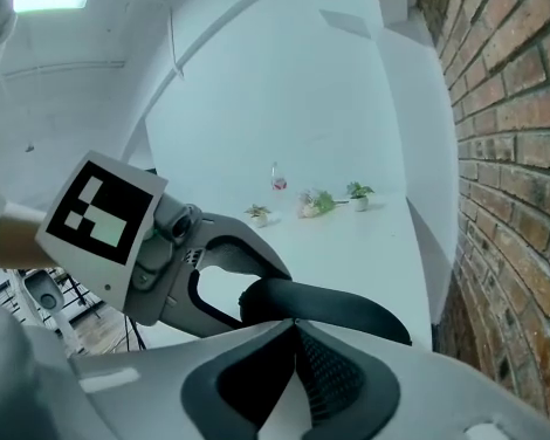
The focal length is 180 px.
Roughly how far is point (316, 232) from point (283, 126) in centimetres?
62.3

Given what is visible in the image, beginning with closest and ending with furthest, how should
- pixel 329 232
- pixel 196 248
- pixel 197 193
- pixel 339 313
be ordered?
pixel 339 313, pixel 196 248, pixel 329 232, pixel 197 193

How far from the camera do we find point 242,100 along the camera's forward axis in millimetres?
901

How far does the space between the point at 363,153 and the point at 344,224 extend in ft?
1.219

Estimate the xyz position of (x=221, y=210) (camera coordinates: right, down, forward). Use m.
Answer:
(-0.417, -0.080, 1.373)

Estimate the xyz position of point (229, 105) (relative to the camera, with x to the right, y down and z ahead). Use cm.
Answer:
(-28.2, -68.6, 97.1)

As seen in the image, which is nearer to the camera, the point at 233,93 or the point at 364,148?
the point at 364,148

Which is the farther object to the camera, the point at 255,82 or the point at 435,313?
the point at 255,82

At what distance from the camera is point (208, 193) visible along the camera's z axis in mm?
1414

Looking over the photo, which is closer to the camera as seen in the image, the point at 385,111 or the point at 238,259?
the point at 238,259

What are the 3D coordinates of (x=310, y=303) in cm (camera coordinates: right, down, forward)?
(2.3, 5.7, 11.0)

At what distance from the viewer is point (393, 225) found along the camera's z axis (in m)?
0.333

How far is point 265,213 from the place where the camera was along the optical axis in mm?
623

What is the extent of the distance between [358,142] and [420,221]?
391 mm

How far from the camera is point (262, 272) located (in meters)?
0.176

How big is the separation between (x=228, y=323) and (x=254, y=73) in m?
1.100

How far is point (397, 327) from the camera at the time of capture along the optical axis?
7.7cm

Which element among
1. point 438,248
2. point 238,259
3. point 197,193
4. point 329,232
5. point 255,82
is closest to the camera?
point 238,259

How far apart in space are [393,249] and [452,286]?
553 millimetres

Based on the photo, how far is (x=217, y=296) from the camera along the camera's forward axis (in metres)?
0.277

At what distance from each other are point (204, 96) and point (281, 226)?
115.0cm

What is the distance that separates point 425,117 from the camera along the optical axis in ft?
1.368

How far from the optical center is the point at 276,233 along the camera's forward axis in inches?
20.24
